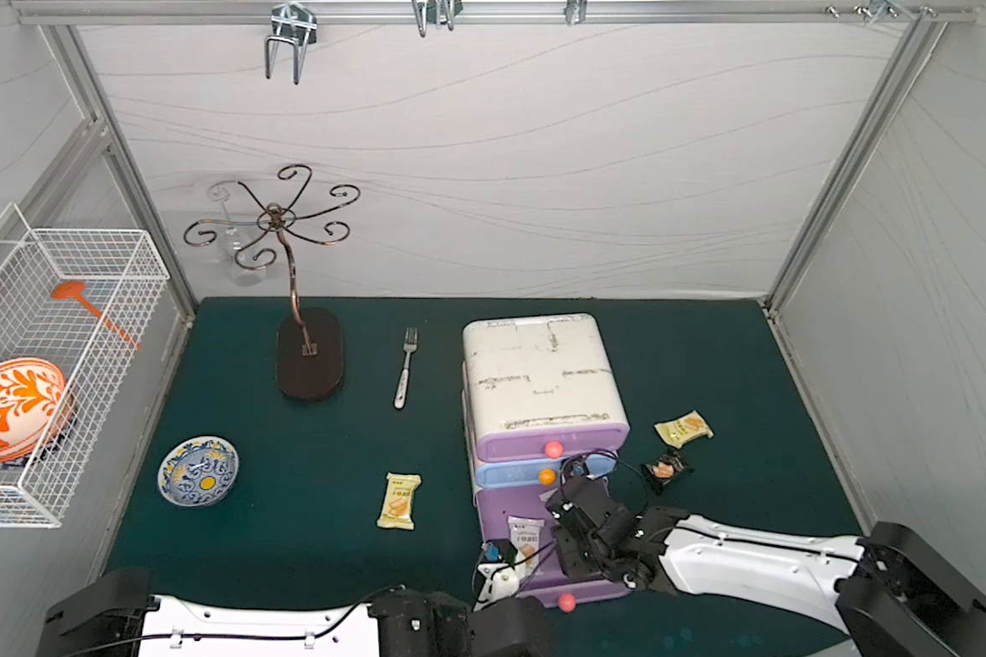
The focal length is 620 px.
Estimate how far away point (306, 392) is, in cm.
108.0
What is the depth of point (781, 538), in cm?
55.2
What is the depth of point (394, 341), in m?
1.158
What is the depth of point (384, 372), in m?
1.113
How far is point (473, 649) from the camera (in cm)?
53.9
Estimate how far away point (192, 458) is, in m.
0.967
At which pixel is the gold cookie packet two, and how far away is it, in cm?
(678, 433), 103.1 cm
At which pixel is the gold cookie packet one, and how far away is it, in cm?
(399, 497), 94.8 cm
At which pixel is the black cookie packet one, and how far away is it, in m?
(658, 476), 0.984 m
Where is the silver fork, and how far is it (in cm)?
(410, 342), 116.2 cm
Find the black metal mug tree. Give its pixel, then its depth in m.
(309, 350), 1.129 m
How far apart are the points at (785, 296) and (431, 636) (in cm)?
103.8
